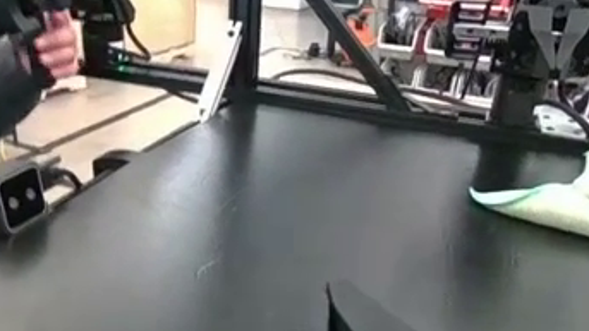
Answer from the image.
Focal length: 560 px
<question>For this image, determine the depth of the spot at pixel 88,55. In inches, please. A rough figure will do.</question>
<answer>It's roughly 34 in from the lens.</answer>
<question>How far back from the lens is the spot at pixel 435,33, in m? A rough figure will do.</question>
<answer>The spot at pixel 435,33 sits about 2.37 m away.</answer>
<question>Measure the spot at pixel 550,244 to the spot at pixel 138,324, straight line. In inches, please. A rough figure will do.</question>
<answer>Best guess: 13 in.</answer>
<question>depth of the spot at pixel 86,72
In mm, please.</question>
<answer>Depth: 868 mm.</answer>
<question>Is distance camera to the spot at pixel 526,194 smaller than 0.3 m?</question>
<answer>nope</answer>
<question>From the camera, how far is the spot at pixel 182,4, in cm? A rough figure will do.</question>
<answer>About 392 cm.</answer>
